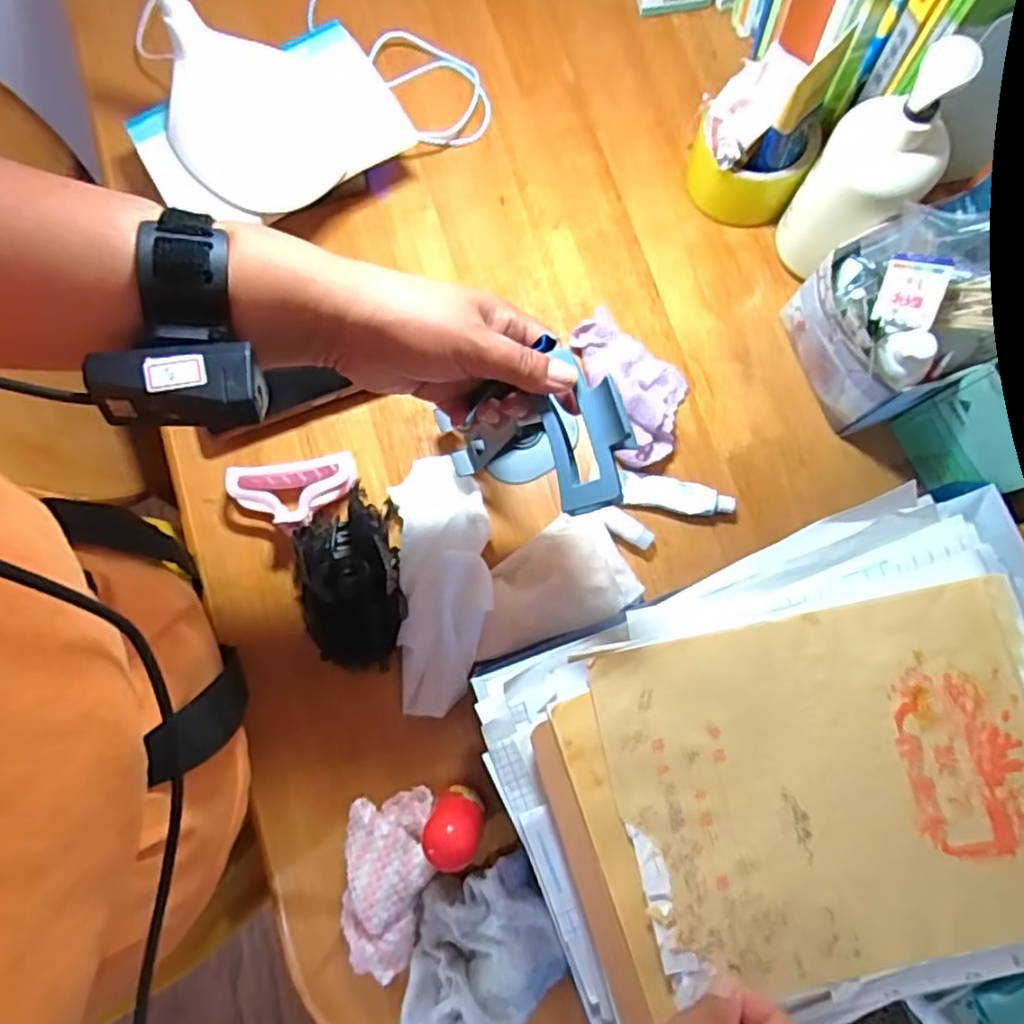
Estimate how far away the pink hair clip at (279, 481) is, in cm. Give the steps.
Opposite edges: (227, 495), (358, 478)
Physical size ≈ 10.1 cm
Size in pixels = √((358 − 227)² + (495 − 478)²) = 132 px
Focal length ≈ 660 px
Distance from the camera = focal length × physical size / size in pixels = 660 × 10.1 / 132 = 50.5 cm
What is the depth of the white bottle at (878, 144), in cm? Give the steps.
Opposite edges: (775, 230), (981, 68)
Physical size ≈ 17.8 cm
Size in pixels = √((981 − 775)² + (230 − 68)²) = 262 px
Distance from the camera = focal length × physical size / size in pixels = 660 × 17.8 / 262 = 44.8 cm
